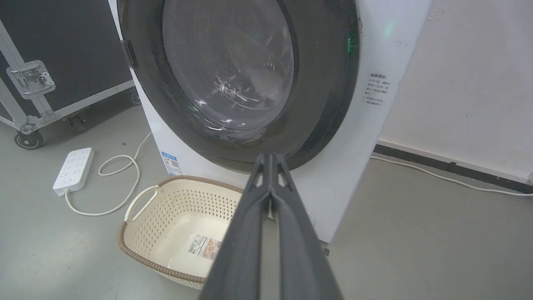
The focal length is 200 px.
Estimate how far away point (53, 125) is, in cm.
110.2
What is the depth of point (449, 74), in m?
0.654
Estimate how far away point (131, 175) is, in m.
0.803
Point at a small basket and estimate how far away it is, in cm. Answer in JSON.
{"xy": [171, 236], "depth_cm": 59.8}
